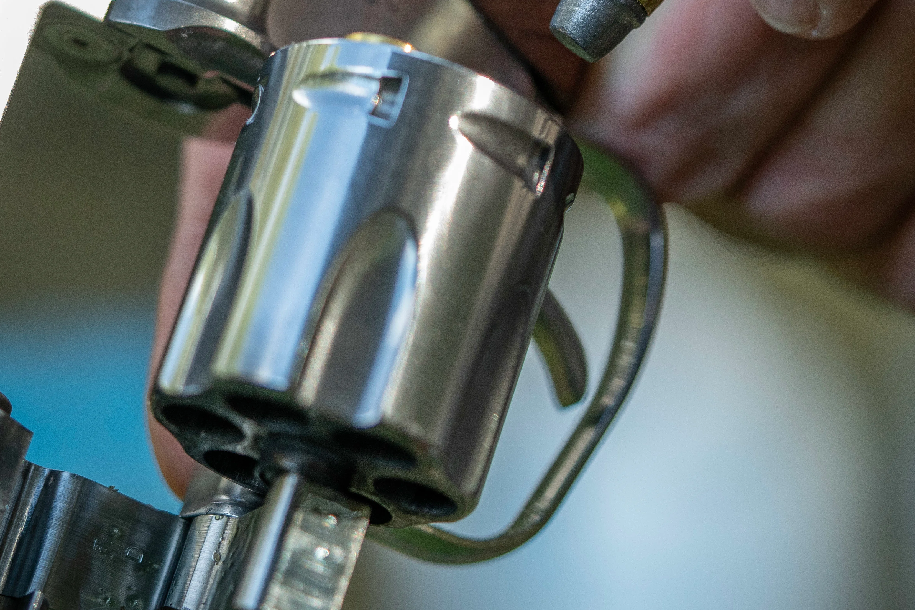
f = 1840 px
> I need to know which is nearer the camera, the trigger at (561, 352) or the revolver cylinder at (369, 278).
Between the trigger at (561, 352) and the revolver cylinder at (369, 278), the one more in the foreground is the revolver cylinder.
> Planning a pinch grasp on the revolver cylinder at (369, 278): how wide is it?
A gripper closing on the revolver cylinder at (369, 278) needs an opening of about 3.6 centimeters.
